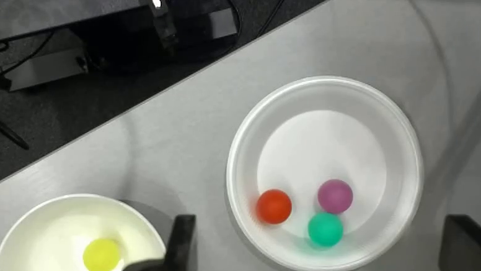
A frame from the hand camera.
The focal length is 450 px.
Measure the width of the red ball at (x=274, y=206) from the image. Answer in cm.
4.2 centimetres

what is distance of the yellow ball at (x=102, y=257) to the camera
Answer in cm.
49.6 centimetres

